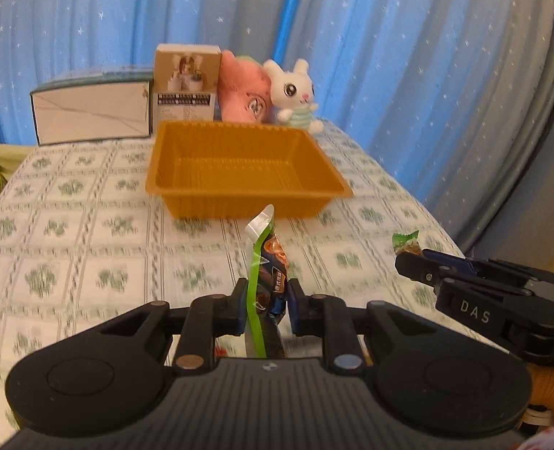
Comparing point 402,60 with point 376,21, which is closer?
point 376,21

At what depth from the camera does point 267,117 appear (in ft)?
1.958

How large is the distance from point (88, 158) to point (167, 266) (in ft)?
1.004

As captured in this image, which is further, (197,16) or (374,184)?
(197,16)

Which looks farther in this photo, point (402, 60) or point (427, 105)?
point (427, 105)

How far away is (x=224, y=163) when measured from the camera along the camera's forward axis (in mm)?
479

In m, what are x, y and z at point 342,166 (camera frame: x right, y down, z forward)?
(0.144, -0.128, 0.573)

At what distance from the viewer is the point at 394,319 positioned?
0.085m

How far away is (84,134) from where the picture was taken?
0.435m

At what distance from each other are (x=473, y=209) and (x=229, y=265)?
49.02 inches

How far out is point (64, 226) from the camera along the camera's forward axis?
292mm

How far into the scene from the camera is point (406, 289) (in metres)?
0.353

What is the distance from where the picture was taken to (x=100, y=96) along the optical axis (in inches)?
15.82

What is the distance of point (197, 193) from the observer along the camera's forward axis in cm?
30.2

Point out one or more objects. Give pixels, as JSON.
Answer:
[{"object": "orange tray", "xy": [160, 171]}]

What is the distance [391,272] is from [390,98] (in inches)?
28.61

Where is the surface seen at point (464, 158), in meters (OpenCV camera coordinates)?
(0.842, -0.290, 0.975)

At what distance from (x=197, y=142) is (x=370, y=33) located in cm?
67.6
